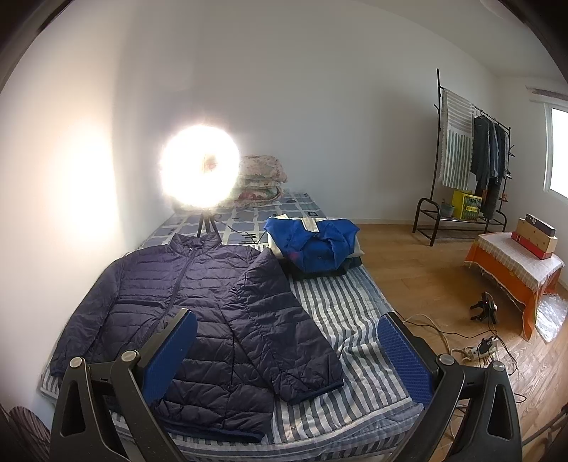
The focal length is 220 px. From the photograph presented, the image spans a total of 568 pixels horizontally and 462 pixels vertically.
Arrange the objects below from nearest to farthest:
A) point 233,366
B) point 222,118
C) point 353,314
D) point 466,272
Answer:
point 233,366, point 353,314, point 466,272, point 222,118

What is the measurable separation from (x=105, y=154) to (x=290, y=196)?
1274 millimetres

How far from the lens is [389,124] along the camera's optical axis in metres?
1.73

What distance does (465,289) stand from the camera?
1.12 meters

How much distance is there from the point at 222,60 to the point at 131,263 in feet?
5.81

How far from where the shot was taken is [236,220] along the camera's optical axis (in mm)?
1163

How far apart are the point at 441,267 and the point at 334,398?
1.55m

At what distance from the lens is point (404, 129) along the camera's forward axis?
1.75 meters

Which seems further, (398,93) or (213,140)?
(398,93)

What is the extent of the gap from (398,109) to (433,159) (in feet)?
2.23

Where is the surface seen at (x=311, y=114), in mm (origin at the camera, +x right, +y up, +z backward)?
(225, 1088, -1692)

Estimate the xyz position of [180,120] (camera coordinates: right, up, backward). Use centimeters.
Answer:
(-76.9, 87.4, -131.0)

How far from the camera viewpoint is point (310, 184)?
198.1cm

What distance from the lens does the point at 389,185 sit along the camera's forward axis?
2016 mm

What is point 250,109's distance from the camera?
1.64 meters

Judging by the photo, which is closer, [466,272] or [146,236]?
[146,236]

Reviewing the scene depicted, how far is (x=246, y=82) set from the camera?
1.51 meters

